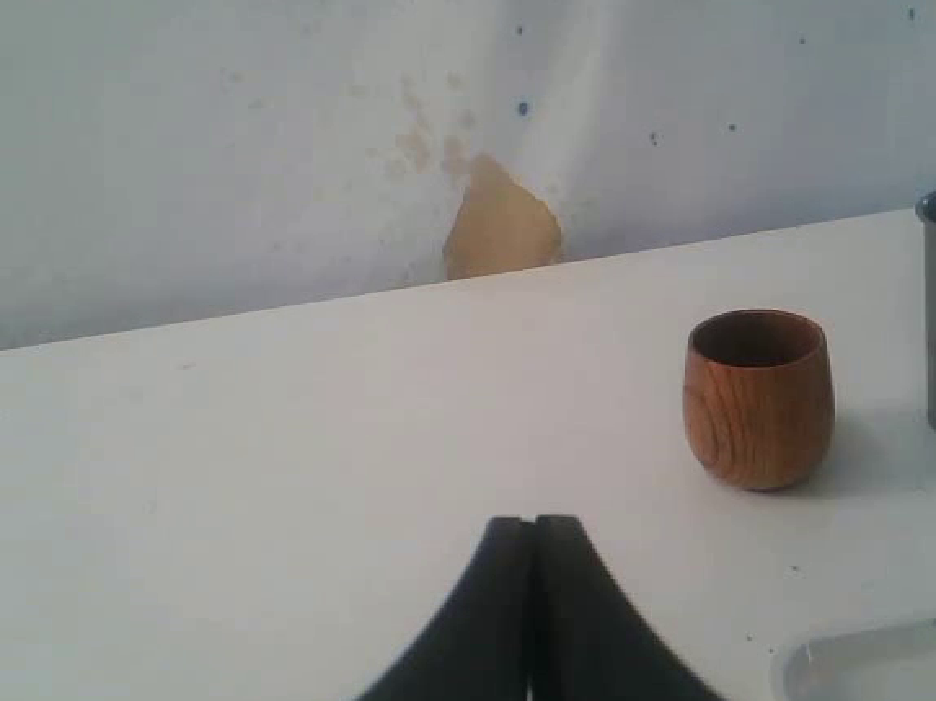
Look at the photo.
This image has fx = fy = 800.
Is the breadth of the wooden cup smaller than 30 mm?
Answer: No
What distance is the wooden cup from the camera at? [mm]
Answer: 378
